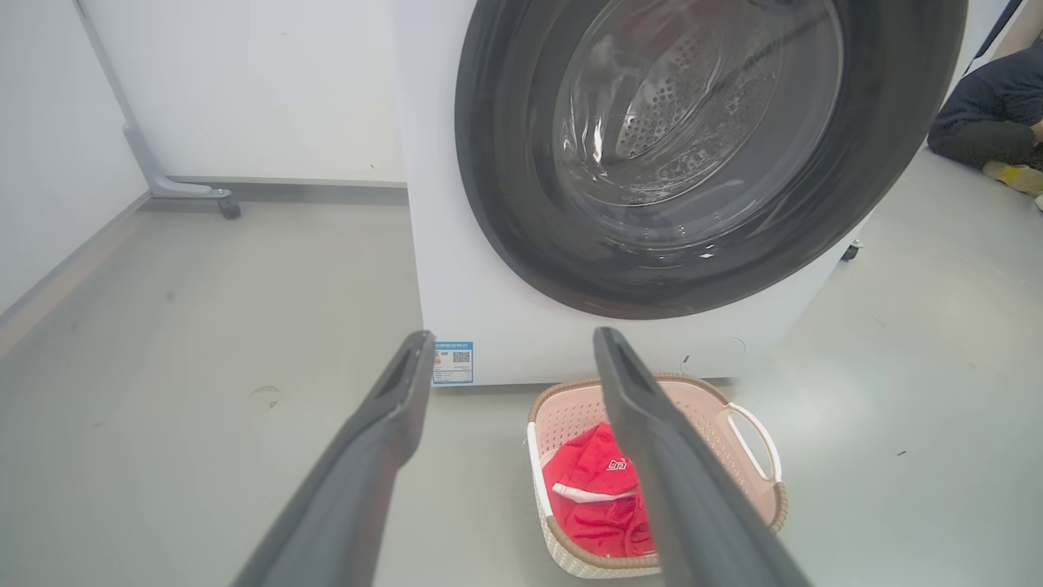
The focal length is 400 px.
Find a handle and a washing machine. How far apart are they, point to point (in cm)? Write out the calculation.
Handle: pixel (737, 408), depth ≈ 54.3 cm
Washing machine: pixel (661, 145), depth ≈ 45.3 cm
Offset in the image plane ≈ 34.9 cm
Depth offset = 54.3 - 45.3 = 9.0 cm
Straight-line distance = √(offset in the image plane² + depth offset²) = √(34.9² + 9.0²) = 36.0 cm
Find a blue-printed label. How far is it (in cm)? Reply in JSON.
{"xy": [454, 353], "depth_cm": 63.0}
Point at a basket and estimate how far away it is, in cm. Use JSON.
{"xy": [566, 412], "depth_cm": 59.1}
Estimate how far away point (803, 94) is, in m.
0.383
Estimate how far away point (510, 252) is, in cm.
46.6
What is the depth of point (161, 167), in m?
1.031
